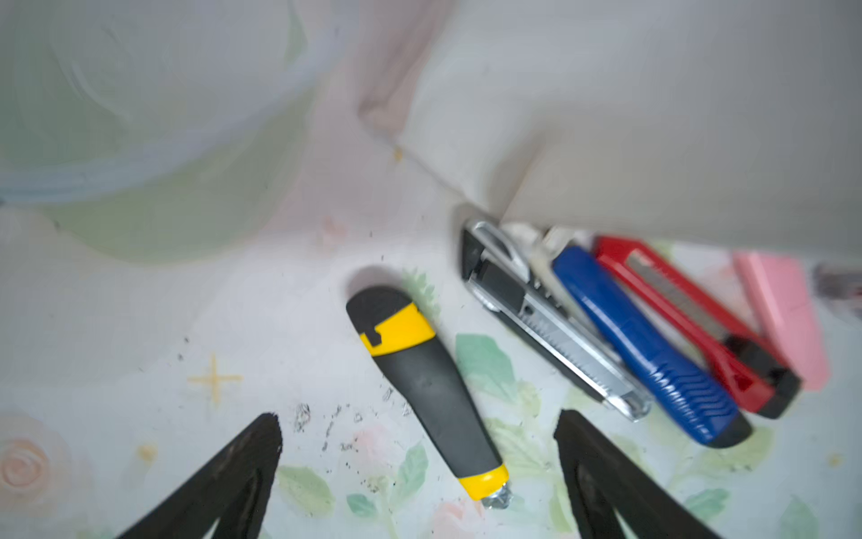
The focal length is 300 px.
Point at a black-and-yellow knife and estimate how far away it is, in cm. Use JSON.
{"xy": [411, 356], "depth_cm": 17.3}
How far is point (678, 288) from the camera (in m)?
0.182
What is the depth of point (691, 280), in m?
0.188
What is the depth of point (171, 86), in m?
0.182
